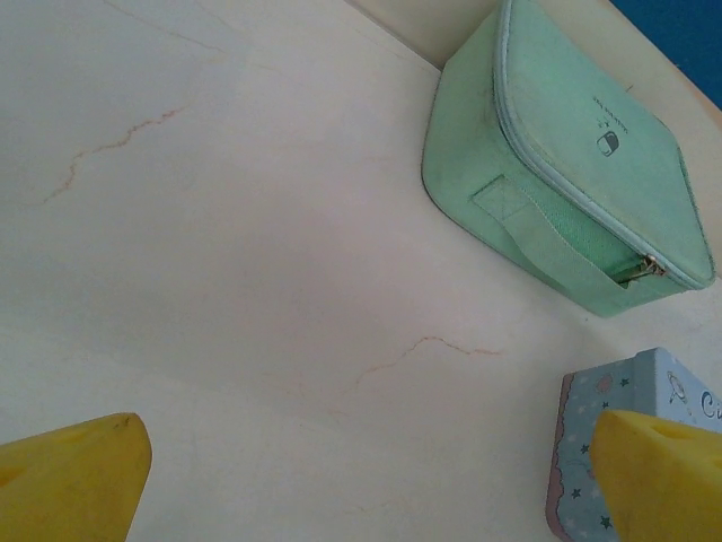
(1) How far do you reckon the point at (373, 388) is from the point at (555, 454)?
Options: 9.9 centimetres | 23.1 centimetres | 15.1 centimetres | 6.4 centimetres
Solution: 15.1 centimetres
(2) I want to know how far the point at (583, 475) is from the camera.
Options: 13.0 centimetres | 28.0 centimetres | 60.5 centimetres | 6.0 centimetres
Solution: 28.0 centimetres
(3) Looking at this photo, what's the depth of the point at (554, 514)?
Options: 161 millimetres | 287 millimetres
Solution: 287 millimetres
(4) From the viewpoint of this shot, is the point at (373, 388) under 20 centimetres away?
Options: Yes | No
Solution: No
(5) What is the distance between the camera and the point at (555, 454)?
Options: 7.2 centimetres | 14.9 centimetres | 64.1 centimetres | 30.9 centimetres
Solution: 30.9 centimetres
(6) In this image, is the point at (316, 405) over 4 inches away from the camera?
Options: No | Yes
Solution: Yes
